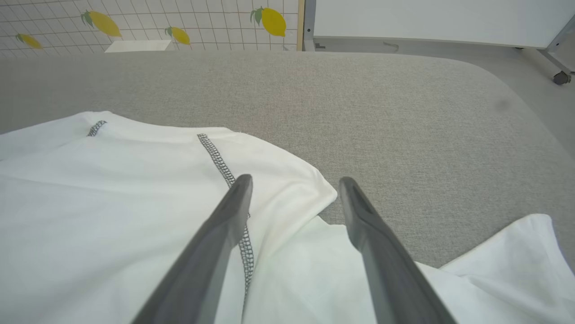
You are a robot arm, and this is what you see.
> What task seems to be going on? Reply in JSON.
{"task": "handling a white cloth item, possibly to fold or spread it"}
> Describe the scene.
A white piece of fabric with dark stitched seams lies loosely spread on a grey surface, with two dark gripper fingers above it. Behind the surface are a white gridded panel with yellow lemons and a white board on a frame with a caster.
> Does the garment at x=112, y=202 or the lemon-patterned wall at x=180, y=22 sit farther from the camera?
lemon-patterned wall
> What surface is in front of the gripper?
It is a flat grey surface with a fine speckled or woven look.
> Could you tell me how far apart point x=263, y=97 and point x=187, y=117 really are (inches)? Leave out the unit.
3.4
> Between the lemon-patterned wall at x=180, y=22 and the garment at x=112, y=202, how far is it (inches)? Leave out the unit.
30.6
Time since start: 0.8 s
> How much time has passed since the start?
0.8 s have passed since the start.
